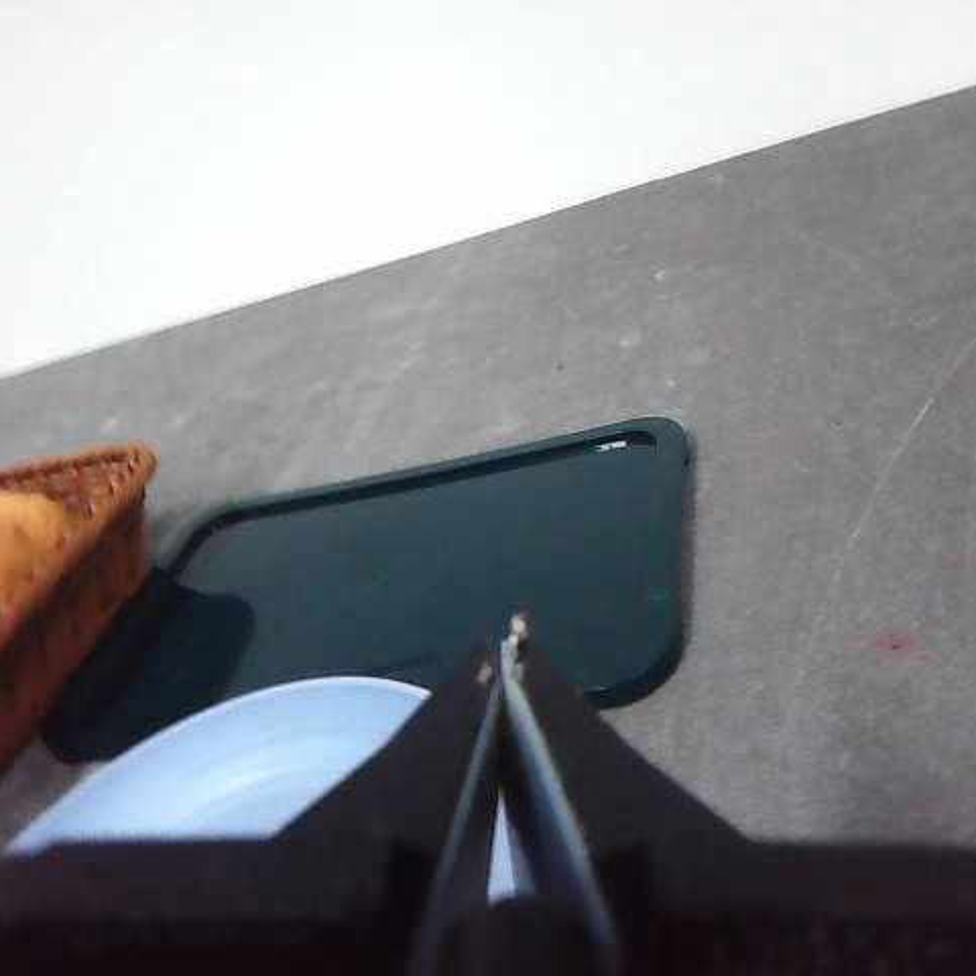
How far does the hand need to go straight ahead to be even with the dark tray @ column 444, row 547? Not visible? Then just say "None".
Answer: 9.7 inches along the approach axis.
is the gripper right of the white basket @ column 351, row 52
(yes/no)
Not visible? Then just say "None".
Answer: None
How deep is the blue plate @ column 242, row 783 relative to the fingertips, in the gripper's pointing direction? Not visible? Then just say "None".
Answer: Roughly 5.8 inches ahead of the tips.
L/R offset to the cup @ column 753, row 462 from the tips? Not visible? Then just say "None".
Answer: None
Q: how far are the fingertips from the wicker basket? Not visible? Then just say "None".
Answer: Around 12.1 inches to the wicker basket.
